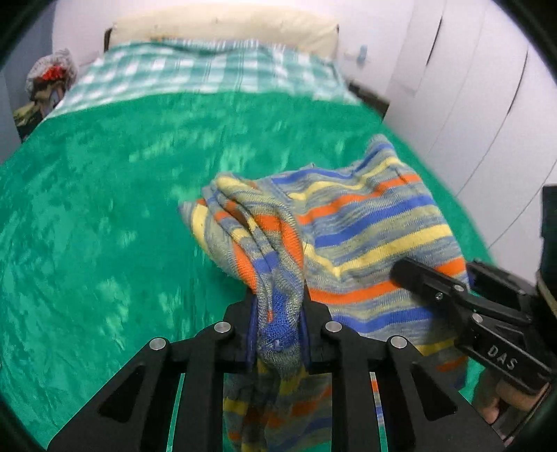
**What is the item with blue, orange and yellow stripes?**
It is a piece of striped cloth.

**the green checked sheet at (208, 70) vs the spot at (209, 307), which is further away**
Checking the green checked sheet at (208, 70) against the spot at (209, 307), the farther from the camera turns out to be the green checked sheet at (208, 70).

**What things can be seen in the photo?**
There is a bed with its bedding and headboard, a striped cloth, a black gripper and part of a hand.

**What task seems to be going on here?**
Handling a cloth on a bed

